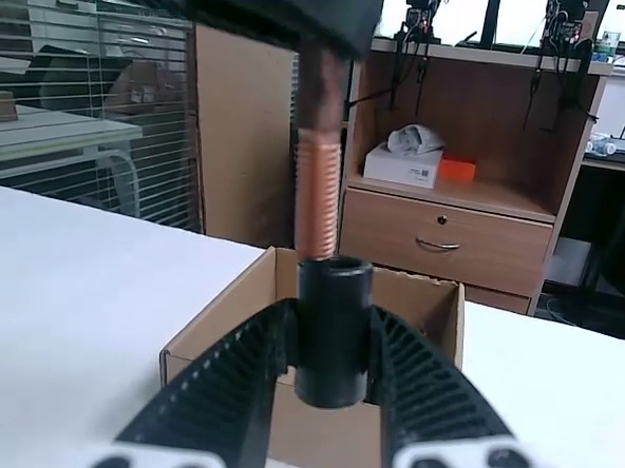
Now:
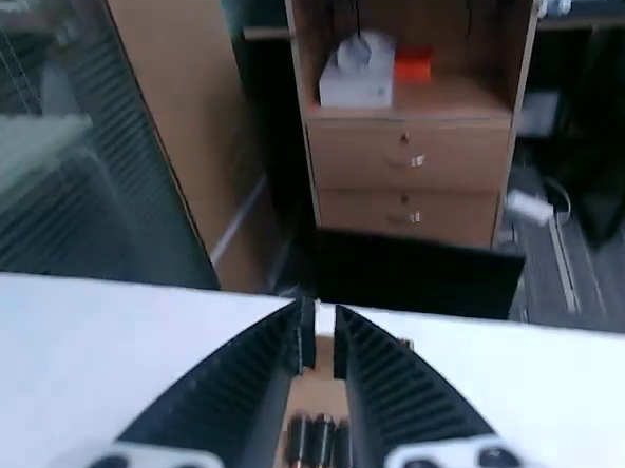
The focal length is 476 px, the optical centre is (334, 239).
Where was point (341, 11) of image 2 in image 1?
[399, 104]
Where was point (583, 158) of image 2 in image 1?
[613, 312]
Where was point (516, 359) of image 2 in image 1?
[592, 377]
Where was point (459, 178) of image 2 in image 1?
[492, 274]
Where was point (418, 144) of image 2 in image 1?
[455, 228]
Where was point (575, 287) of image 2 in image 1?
hidden
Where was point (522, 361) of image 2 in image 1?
[599, 379]
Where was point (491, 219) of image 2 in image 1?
hidden
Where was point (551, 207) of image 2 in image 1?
hidden
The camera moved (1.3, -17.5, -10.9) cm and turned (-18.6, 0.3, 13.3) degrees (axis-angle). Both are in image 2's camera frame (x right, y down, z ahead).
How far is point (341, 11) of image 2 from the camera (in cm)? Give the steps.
Match in image 1: (399, 104)
Lens distortion: small
Corrected for the turn = (399, 104) rotated by (18.6, -0.3, -13.3) degrees = (349, -100)
Shift in y = -100 - 11 = -111 px
Pixels from centre = -100 - 239 = -339 px
Depth = (focal length * move down - pixels from centre * move ahead) / shift = (476 * (-17.5) - (-339) * (-10.9)) / (-111) = (-8330 - 3695.1) / (-111) = -12025.1 / (-111) = 108.3 cm
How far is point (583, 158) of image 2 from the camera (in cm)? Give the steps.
Match in image 1: (613, 312)
Lens distortion: small
Corrected for the turn = (613, 312) rotated by (18.6, -0.3, -13.3) degrees = (608, 89)
Shift in y = 89 - 158 = -69 px
Pixels from centre = 89 - 239 = -150 px
Depth = (focal length * move down - pixels from centre * move ahead) / shift = (476 * (-17.5) - (-150) * (-10.9)) / (-69) = (-8330 - 1635) / (-69) = -9965 / (-69) = 144.4 cm
